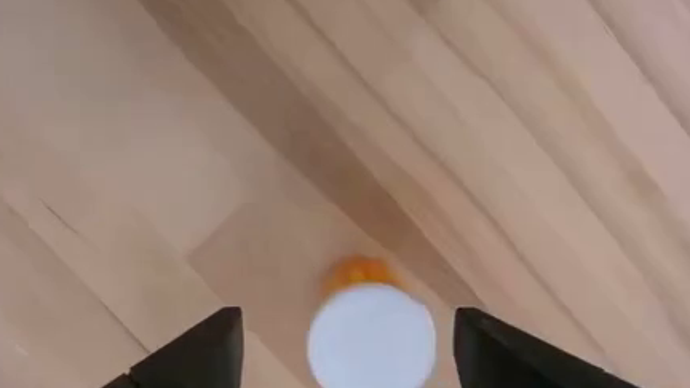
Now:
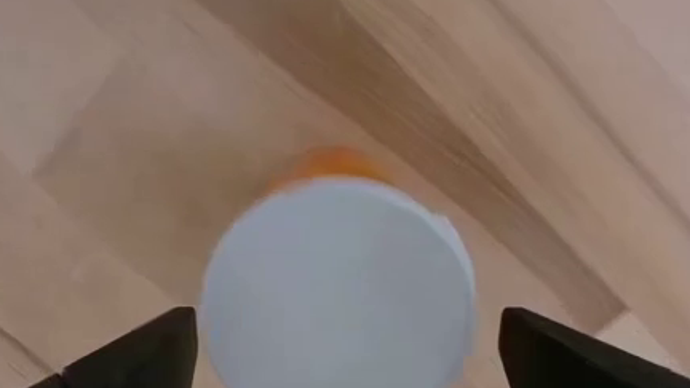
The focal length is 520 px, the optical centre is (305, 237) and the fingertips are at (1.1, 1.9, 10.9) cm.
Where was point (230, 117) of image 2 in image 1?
[307, 233]
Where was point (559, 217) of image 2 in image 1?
[496, 308]
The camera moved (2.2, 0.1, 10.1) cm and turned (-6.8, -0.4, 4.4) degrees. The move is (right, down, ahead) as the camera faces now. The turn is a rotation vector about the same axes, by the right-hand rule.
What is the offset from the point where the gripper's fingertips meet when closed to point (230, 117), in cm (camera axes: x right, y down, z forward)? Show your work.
Match in image 1: (307, 233)
Lens distortion: small
Corrected for the turn = (307, 233) rotated by (6.8, 0.4, -4.4) degrees = (308, 171)
Parallax in x = 308 − 230 = 78 px
Pixels from centre = 308 − 305 = 3 px
Depth = (focal length × move right − pixels from centre × move ahead) ÷ parallax = (520 × 2.2 − 3 × 10.1) ÷ 78 = (1144 − 30.3) ÷ 78 = 1113.7 ÷ 78 = 14.3 cm
Right of the camera = (x − centre x) × depth ÷ focal length = (230 − 305) × 14.3 ÷ 520 = -2.1 cm
Down from the camera = (y − centre y) × depth ÷ focal length = (117 − 237) × 14.3 ÷ 520 = -3.3 cm
Offset = (right, down, depth) − fingertips = (-2.1, -3.3, 14.3) − (1.1, 1.9, 10.9) = (-3.2, -5.2, 3.4) cm
Would closing now pinch that exact spot? no
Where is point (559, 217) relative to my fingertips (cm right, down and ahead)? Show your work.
Match in image 1: (496, 308)
Lens distortion: small
Corrected for the turn = (496, 308) rotated by (6.8, 0.4, -4.4) degrees = (501, 231)
Parallax in x = 501 − 559 = -58 px
Pixels from centre = 501 − 305 = 196 px
Depth = (focal length × move right − pixels from centre × move ahead) ÷ parallax = (520 × 2.2 − 196 × 10.1) ÷ (-58) = (1144 − 1979.6) ÷ (-58) = -835.6 ÷ (-58) = 14.4 cm
Right of the camera = (x − centre x) × depth ÷ focal length = (559 − 305) × 14.4 ÷ 520 = 7.0 cm
Down from the camera = (y − centre y) × depth ÷ focal length = (217 − 237) × 14.4 ÷ 520 = -0.6 cm
Offset = (right, down, depth) − fingertips = (7.0, -0.6, 14.4) − (1.1, 1.9, 10.9) = (5.9, -2.5, 3.5) cm
Would closing now pinch that exact spot? no
